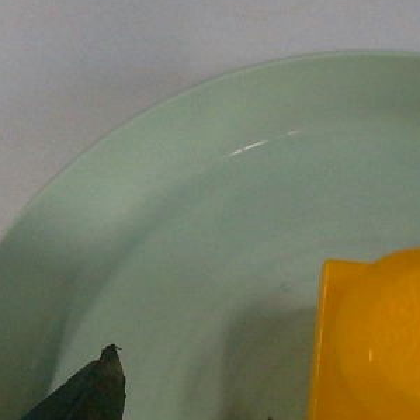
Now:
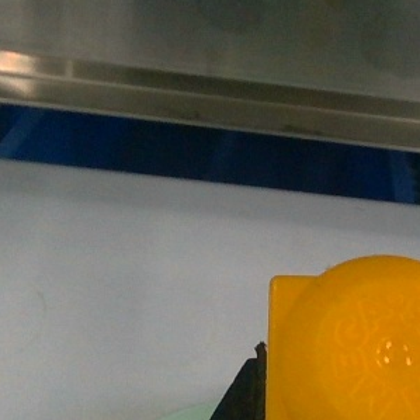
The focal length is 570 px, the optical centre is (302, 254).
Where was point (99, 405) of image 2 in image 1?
[102, 82]
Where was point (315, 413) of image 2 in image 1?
moved
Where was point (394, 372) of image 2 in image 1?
moved
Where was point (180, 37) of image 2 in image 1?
out of view
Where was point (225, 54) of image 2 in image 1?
out of view
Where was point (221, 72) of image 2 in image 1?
out of view
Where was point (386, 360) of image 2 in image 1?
moved
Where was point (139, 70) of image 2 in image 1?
out of view
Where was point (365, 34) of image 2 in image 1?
out of view
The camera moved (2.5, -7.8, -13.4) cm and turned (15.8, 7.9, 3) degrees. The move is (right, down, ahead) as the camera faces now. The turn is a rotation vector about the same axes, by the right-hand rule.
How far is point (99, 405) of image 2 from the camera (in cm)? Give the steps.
In image 1: (102, 82)
Lens distortion: small
With the camera's turn undone = (102, 82) rotated by (-15.8, -7.9, -3) degrees = (14, 252)
Shift in y = 252 - 405 = -153 px
Pixels from centre = 252 - 254 = -2 px
Depth = (focal length * move down - pixels from centre * move ahead) / shift = (570 * (-7.8) - (-2) * (-13.4)) / (-153) = (-4446 - 26.8) / (-153) = -4472.8 / (-153) = 29.2 cm
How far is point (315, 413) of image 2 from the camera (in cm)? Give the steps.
In image 1: it moved, so can't triangulate
Depth ≈ 6.9 cm
